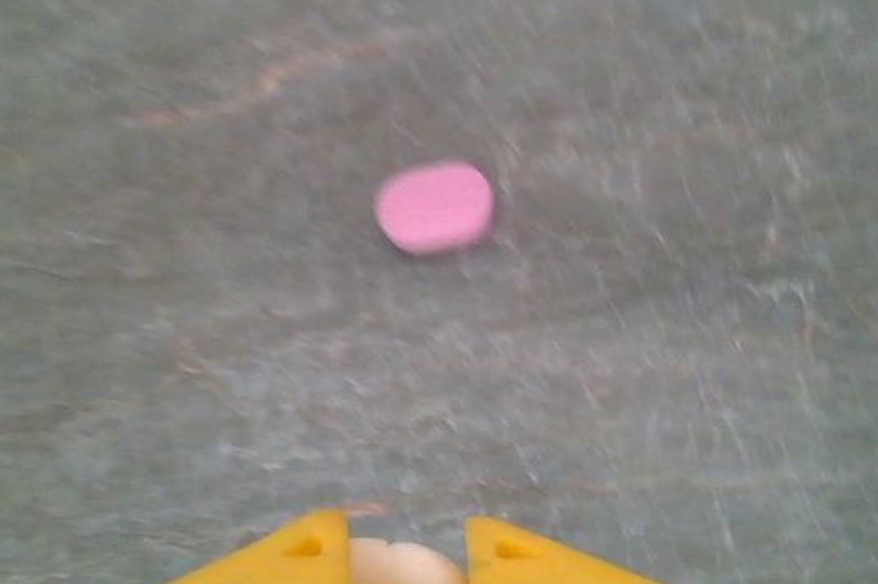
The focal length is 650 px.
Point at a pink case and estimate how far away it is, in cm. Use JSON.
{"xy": [434, 207], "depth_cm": 32.9}
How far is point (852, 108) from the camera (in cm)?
33.1
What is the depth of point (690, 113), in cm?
34.5
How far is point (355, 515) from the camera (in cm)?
31.9
